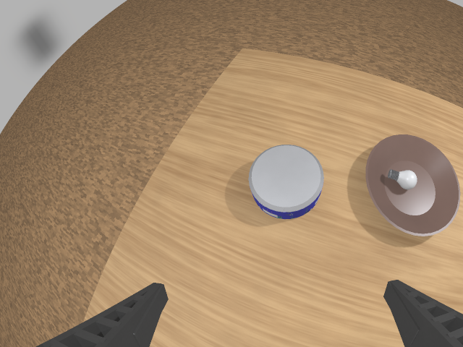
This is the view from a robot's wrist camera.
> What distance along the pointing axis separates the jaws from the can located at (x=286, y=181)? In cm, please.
Something like 17.5 cm.
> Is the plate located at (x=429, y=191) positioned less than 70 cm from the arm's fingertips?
yes
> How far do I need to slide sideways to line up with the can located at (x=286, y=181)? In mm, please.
That's 14 mm right.
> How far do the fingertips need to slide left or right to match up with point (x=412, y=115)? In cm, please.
22.7 cm right or so.
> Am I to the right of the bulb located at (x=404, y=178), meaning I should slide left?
no
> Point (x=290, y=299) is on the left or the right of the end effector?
I'm going with right.
